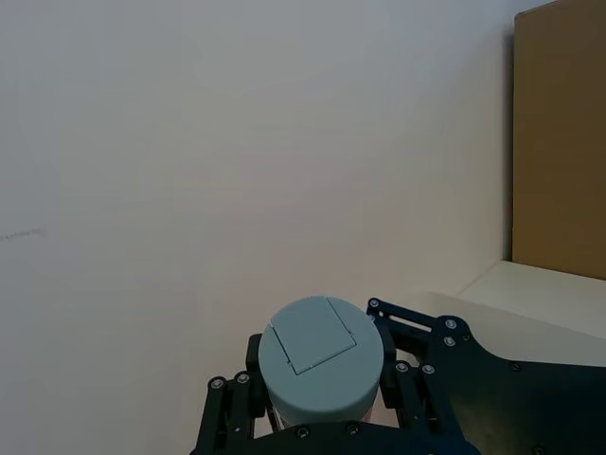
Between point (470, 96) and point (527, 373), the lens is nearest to point (527, 373).
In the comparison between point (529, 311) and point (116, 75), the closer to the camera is point (116, 75).
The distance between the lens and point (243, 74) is 42 centimetres.
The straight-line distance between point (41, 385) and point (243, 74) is 36 centimetres.
